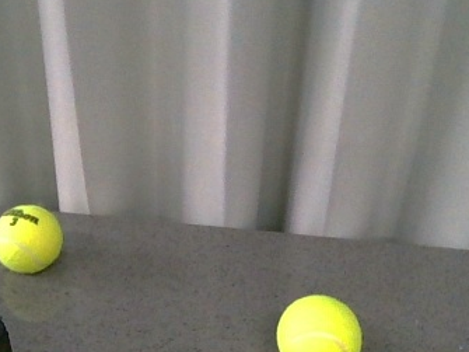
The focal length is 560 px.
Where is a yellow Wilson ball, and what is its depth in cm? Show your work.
Location: (319, 331)
Endpoints: (277, 337), (361, 337)
Size in pixels = 361 - 277 = 84 px
True size ≈ 6.5 cm
Distance from the camera = focal length × true size / size in pixels = 560 × 6.5 / 84 = 43.3 cm
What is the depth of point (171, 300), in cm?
54.9
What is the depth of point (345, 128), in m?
0.579
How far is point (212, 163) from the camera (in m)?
0.636
